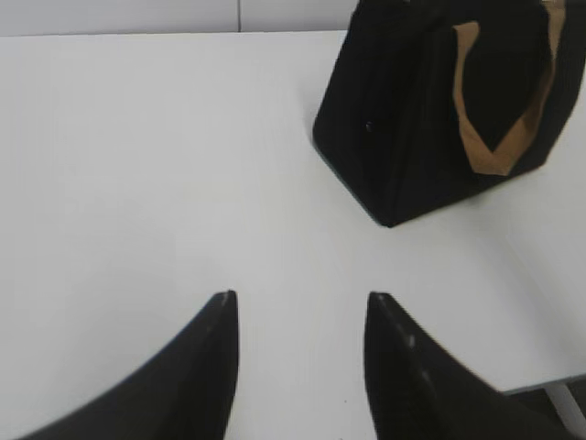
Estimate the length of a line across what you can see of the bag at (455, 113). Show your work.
True span ≈ 26.3 cm
Opposite edges: (319, 113), (569, 113)
Span in the image = 569 − 319 = 250 px
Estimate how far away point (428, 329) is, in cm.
38.5
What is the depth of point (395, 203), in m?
0.434
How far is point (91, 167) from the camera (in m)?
0.469
